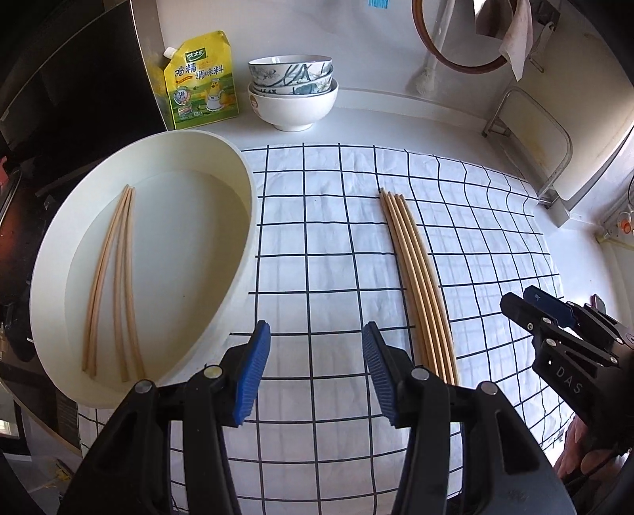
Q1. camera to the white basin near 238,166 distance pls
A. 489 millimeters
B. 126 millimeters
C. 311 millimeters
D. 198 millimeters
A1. D.

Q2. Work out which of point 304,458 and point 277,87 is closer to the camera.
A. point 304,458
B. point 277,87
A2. A.

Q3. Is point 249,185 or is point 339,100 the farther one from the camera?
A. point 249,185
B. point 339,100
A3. B.

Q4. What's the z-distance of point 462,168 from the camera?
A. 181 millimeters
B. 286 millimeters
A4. B.

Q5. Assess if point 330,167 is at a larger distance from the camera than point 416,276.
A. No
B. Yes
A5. B.

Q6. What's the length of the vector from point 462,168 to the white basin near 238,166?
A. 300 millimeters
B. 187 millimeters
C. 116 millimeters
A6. A.

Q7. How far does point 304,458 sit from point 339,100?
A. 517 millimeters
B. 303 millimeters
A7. A.

